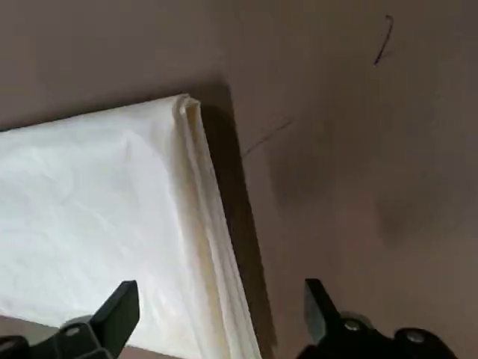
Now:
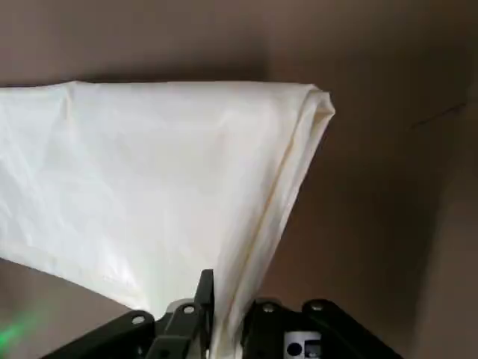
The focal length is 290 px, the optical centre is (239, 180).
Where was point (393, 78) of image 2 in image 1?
[216, 116]
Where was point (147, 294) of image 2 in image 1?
hidden
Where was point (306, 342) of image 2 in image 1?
on the gripper
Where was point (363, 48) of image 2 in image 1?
[186, 93]
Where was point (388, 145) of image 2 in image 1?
[230, 174]
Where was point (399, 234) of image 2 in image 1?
[262, 252]
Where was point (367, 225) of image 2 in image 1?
[235, 247]
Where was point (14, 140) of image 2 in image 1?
out of view
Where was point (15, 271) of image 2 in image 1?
out of view
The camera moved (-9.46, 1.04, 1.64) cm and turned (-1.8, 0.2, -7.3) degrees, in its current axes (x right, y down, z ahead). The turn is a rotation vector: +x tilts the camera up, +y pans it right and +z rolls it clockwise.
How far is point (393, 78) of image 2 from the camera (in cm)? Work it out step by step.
Match in image 1: (216, 116)
Lens distortion: small
Without the rotation = (216, 116) rotated by (1.8, -0.2, 7.3) degrees = (224, 104)
Disparity in x = 224 - 393 = -169 px
Pixels from centre = 224 - 239 = -15 px
Depth = (focal length * move right - pixels from centre * move ahead) / disparity = (290 * (-9.46) - (-15) * 1.64) / (-169) = (-2743.4 - (-24.6)) / (-169) = -2718.8 / (-169) = 16.1 cm
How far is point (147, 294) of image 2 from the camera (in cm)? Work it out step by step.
Match in image 1: hidden, so can't triangulate
Estimated depth ≈ 28.0 cm
